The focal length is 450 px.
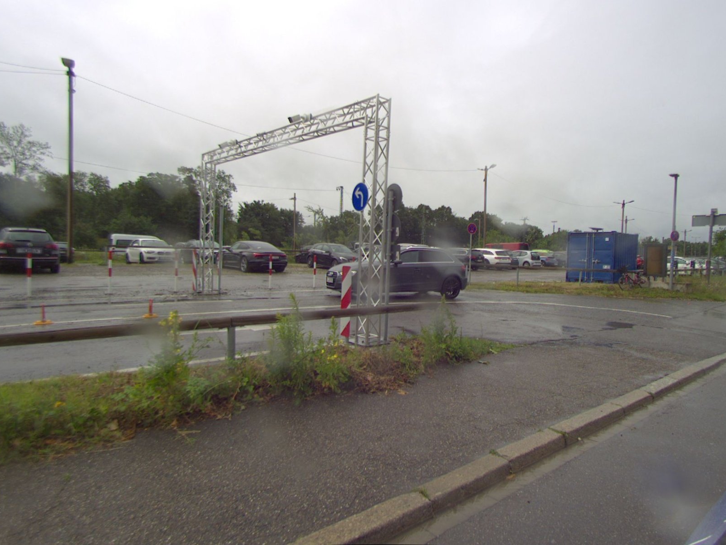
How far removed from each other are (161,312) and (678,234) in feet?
59.6

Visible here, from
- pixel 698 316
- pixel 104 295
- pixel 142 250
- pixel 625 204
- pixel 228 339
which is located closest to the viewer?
pixel 228 339

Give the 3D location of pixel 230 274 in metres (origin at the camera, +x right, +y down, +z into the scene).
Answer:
(-5.50, 0.09, 19.04)

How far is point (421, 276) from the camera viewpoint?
41.1 ft

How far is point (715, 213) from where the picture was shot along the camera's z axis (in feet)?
62.6

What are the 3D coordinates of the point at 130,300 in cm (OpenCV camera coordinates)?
(-526, 61, 1045)

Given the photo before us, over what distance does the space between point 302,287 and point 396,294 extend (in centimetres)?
330

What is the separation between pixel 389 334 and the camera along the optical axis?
24.8 ft

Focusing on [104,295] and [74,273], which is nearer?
[104,295]

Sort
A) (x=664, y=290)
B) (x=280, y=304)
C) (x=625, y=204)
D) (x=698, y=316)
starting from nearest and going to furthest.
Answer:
(x=280, y=304) < (x=698, y=316) < (x=664, y=290) < (x=625, y=204)

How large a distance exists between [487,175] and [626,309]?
90.9 ft

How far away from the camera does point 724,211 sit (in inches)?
736

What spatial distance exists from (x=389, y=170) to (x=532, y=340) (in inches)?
147

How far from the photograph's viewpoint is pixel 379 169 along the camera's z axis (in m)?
6.59

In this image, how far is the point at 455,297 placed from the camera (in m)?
13.0

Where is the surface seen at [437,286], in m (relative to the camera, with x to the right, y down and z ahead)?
(2.13, 0.39, 12.80)

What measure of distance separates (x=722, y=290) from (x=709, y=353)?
1390 cm

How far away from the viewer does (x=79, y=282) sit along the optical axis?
14067 mm

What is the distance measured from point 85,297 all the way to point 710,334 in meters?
13.7

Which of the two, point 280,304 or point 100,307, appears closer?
point 100,307

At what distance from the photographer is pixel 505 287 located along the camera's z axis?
17.5 metres

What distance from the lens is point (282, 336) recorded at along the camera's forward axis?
23.3ft

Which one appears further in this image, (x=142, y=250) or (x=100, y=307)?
(x=142, y=250)
